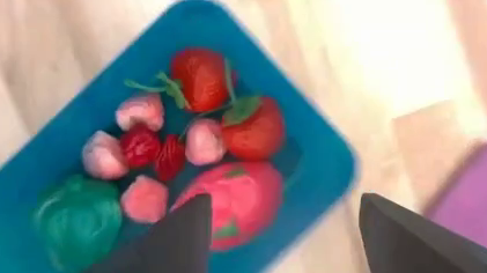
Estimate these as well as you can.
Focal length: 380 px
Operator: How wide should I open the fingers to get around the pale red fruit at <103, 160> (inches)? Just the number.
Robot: 0.8
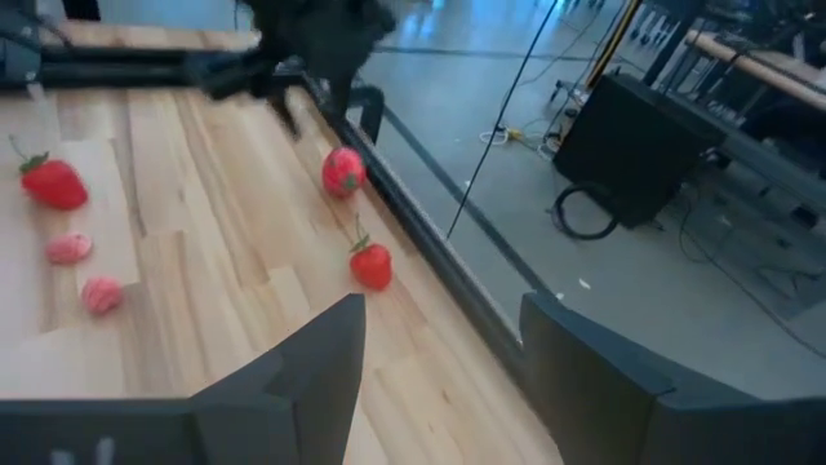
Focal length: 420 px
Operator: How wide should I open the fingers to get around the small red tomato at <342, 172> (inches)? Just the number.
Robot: 2.1
